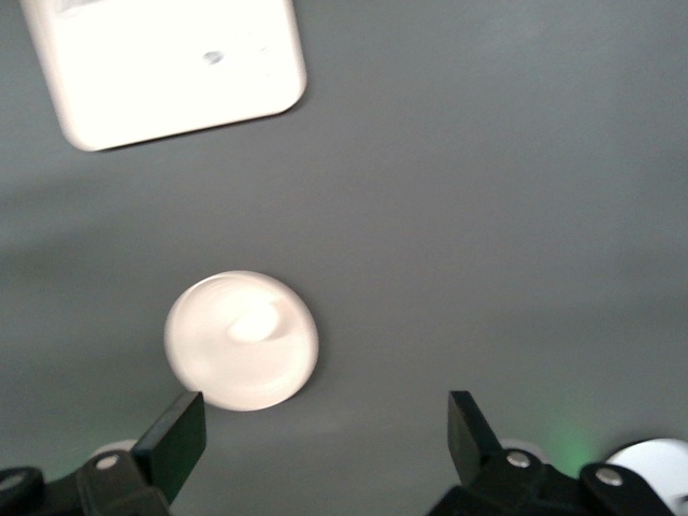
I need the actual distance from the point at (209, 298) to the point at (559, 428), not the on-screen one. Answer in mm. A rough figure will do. 522
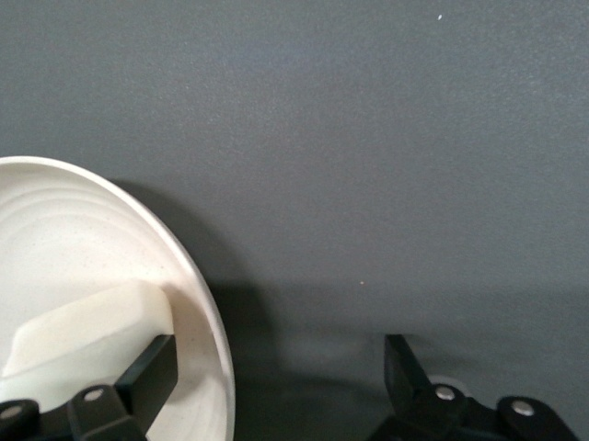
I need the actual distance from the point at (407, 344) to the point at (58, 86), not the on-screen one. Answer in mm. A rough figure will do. 198
